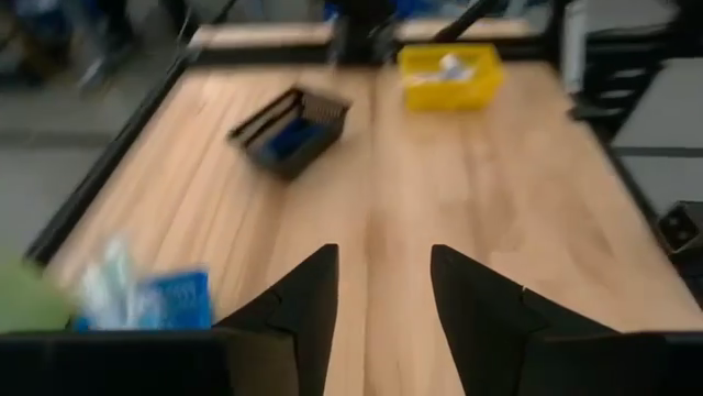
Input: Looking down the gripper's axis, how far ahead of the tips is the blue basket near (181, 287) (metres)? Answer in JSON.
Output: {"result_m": 0.197}
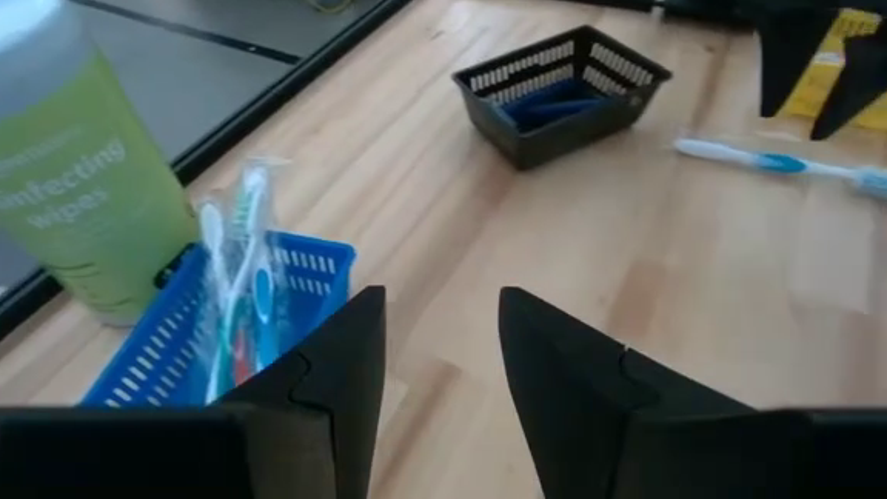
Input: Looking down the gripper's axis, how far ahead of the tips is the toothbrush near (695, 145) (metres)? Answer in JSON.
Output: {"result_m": 0.325}
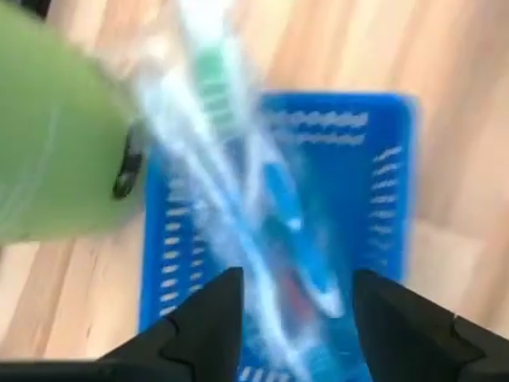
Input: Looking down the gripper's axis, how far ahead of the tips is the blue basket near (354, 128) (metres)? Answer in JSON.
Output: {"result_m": 0.087}
